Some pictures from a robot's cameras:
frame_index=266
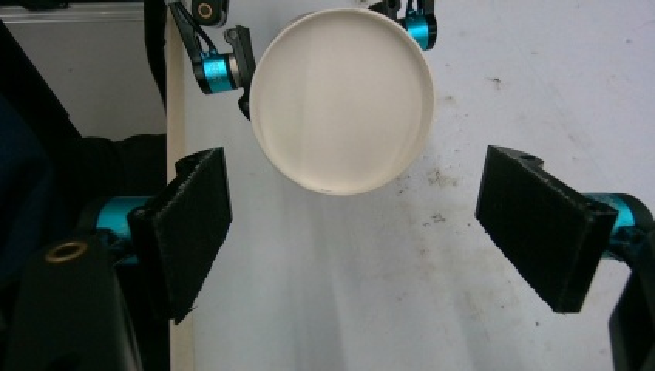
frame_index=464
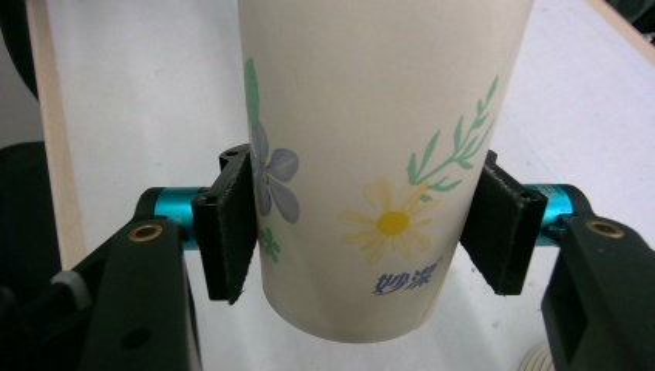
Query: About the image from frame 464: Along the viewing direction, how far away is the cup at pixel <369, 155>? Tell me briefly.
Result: 6.5 cm, roughly.
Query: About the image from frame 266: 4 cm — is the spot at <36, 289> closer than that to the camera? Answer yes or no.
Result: No.
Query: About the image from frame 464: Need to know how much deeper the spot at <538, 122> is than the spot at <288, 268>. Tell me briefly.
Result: By about 18.7 cm.
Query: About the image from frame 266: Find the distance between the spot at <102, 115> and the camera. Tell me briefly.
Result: It's about 96.3 cm away.
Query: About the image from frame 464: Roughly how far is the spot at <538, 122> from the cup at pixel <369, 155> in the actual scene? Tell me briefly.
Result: Best guess: 26.8 cm.
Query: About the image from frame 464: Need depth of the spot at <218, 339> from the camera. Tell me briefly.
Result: 16.7 cm, roughly.
